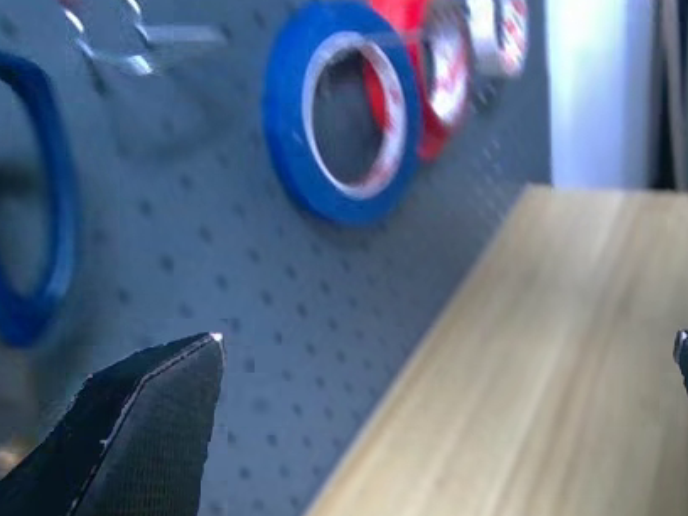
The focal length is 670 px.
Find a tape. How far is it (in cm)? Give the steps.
Position in the image: (324, 31)
Opposite edges: (342, 0), (342, 223)
Apparent span = 223 − 0 = 223 px
Real span ≈ 10.7 cm
Distance = focal length × real span / apparent span = 670 × 10.7 / 223 = 32.1 cm
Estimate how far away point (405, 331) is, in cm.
47.2
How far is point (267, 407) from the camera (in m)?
0.340
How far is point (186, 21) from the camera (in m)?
0.248
